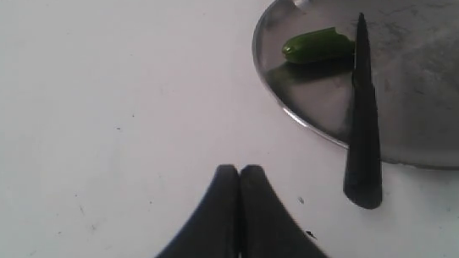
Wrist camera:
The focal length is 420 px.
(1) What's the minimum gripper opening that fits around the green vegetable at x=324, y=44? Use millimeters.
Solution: roughly 25 mm
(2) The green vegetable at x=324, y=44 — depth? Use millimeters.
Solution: roughly 346 mm
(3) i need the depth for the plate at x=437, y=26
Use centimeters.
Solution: roughly 38.6 cm
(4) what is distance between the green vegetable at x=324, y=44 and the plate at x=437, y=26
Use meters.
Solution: roughly 0.120 m
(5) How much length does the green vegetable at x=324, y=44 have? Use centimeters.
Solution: roughly 5.8 cm
